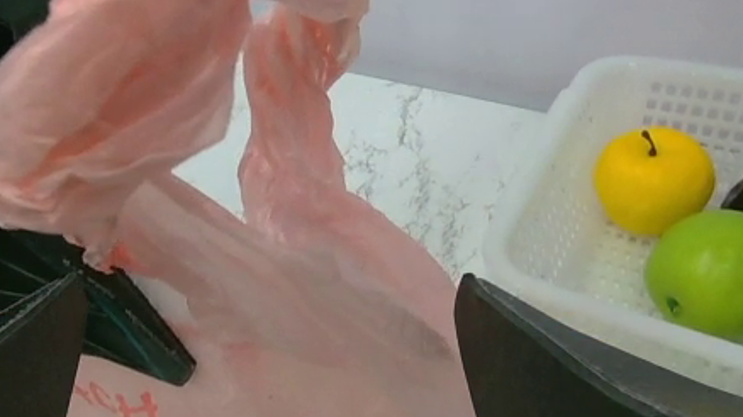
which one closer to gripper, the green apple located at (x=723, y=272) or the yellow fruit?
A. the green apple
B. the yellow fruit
A.
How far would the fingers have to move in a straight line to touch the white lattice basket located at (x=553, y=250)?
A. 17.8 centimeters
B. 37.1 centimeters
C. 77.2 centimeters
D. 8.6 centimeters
B.
